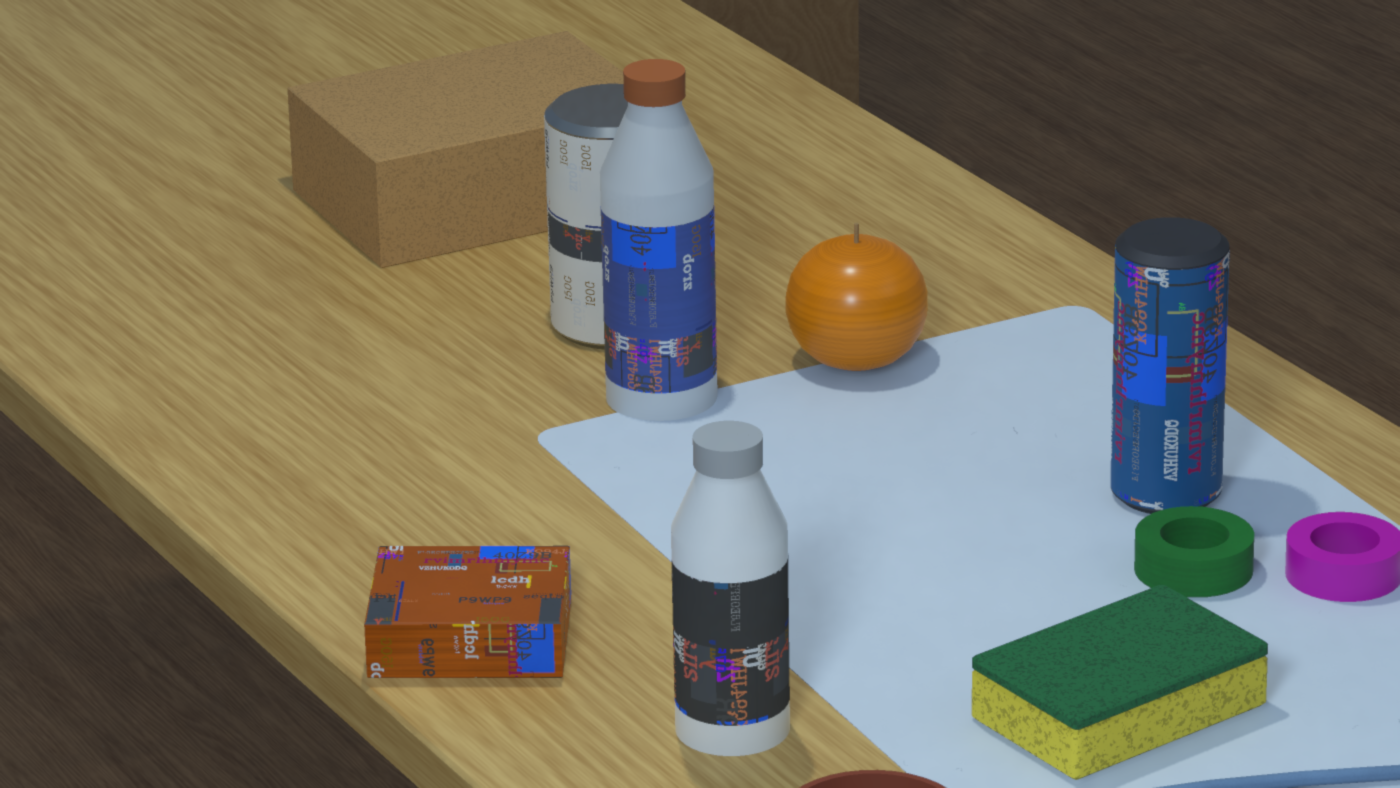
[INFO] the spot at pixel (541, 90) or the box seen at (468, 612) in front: The box seen at (468, 612).
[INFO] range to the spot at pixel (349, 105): 2.70m.
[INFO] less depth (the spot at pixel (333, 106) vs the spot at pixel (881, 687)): The spot at pixel (881, 687).
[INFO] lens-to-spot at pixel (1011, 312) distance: 2.59m.
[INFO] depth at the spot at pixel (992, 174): 4.61m.
